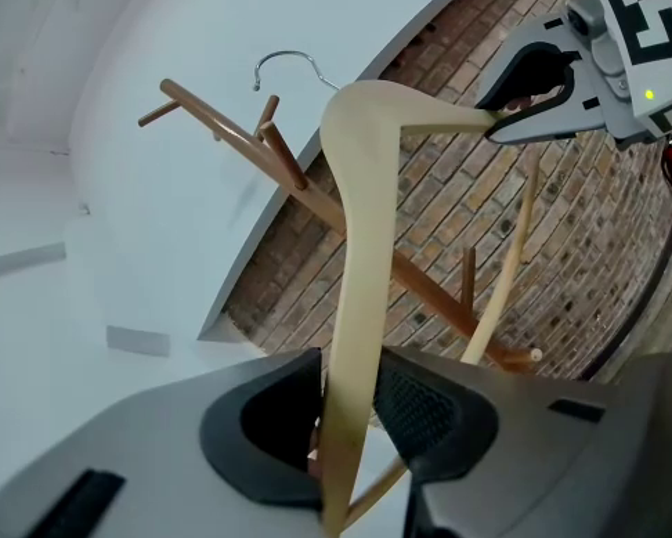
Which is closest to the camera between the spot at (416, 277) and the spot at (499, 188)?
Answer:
The spot at (416, 277).
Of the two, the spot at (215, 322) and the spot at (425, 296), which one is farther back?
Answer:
The spot at (215, 322).
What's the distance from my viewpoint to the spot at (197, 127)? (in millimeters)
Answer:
Roughly 431 mm.
